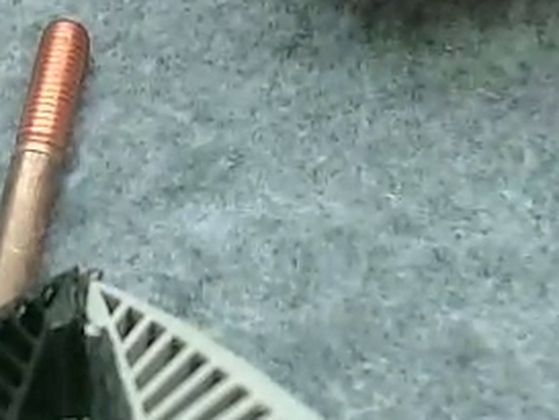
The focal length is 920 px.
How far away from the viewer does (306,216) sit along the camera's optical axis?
17.3 cm

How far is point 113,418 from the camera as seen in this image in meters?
0.105

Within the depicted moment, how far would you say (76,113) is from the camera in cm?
17.5

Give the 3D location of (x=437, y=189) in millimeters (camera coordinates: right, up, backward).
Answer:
(29, 4, -177)

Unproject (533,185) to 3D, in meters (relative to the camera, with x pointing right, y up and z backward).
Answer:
(0.046, 0.005, -0.179)

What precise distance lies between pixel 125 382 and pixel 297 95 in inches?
3.54

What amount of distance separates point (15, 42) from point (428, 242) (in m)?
0.089

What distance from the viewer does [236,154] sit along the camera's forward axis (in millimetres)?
176

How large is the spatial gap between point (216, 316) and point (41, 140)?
45mm

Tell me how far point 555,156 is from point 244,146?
0.188ft

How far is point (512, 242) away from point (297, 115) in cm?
4.5

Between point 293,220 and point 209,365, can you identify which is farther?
point 293,220

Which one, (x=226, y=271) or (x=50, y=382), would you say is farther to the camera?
(x=226, y=271)

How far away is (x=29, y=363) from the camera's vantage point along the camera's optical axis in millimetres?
106

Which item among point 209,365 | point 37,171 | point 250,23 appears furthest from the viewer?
point 250,23

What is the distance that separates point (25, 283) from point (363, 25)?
8.4cm

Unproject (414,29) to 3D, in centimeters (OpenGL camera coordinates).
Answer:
(2.7, 3.6, -18.7)

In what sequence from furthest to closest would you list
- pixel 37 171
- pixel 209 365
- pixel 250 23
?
pixel 250 23 → pixel 37 171 → pixel 209 365

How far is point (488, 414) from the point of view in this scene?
16.5 cm

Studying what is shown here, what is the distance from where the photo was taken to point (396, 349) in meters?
0.167

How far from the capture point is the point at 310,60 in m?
0.183

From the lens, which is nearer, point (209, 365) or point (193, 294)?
point (209, 365)

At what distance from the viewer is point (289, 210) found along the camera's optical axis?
173 mm
